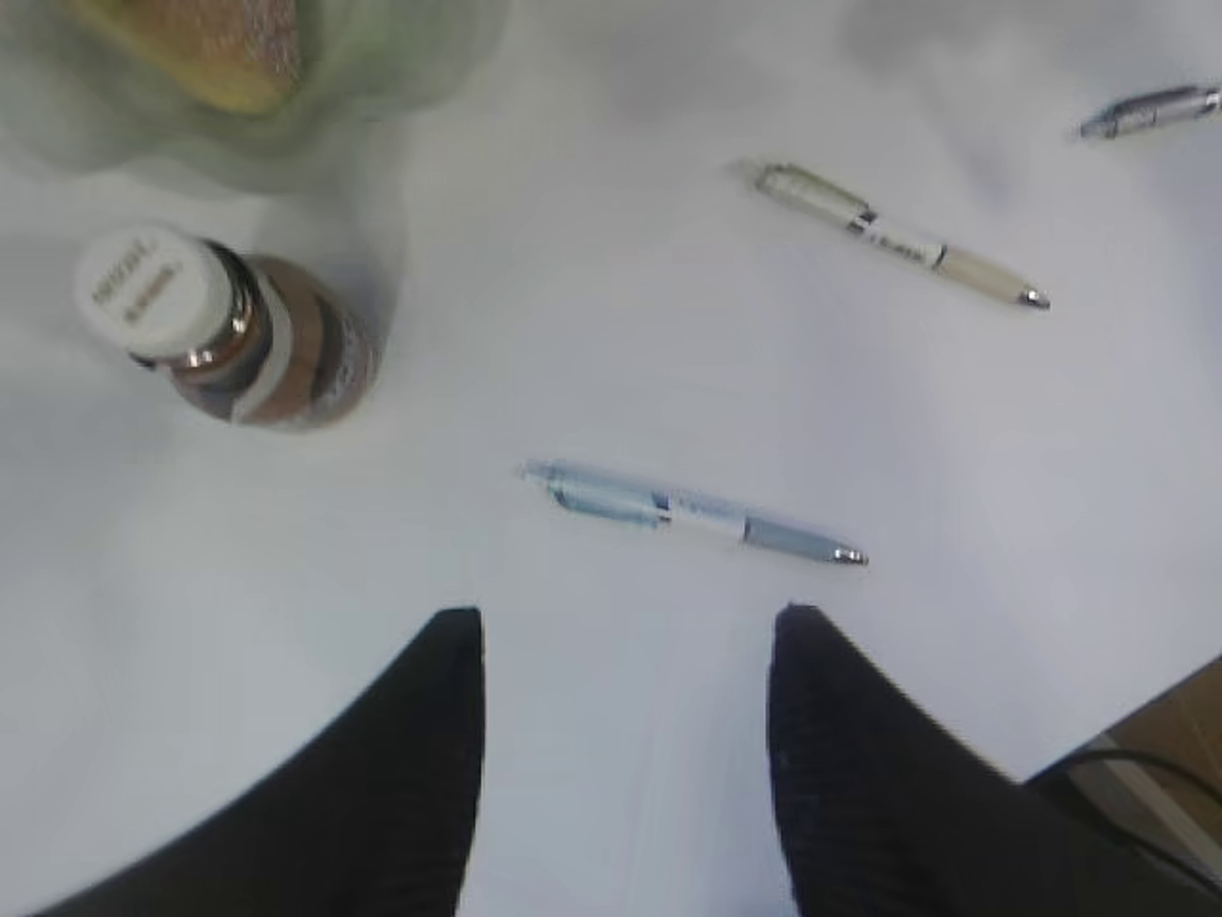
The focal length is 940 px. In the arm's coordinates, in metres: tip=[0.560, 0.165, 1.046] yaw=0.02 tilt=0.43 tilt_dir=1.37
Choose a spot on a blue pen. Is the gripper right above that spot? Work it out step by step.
Blue pen: pixel (697, 518)
Going straight down, the gripper lands at: (553, 539)
Offset right in the image ≈ 0.060 m
Offset up in the image ≈ 0.009 m
Image right, in the arm's axes = (cos(yaw), sin(yaw)) = (cos(0.02), sin(0.02)) = (1.000, 0.020)
Image up, in the arm's axes = (-sin(yaw), cos(yaw)) = (-0.020, 1.000)
Move = offset right * image right + offset up * image up = 0.060 * (1.000, 0.020) + 0.009 * (-0.020, 1.000) = (0.060, 0.010) m
New position = tip + move = (0.560, 0.165) + (0.060, 0.010) = (0.620, 0.175) m
Length of the move = sqrt(0.060^2 + 0.010^2) = 0.061 m
Lined up (within 0.02 m)? 0.061 >= 0.02, so no
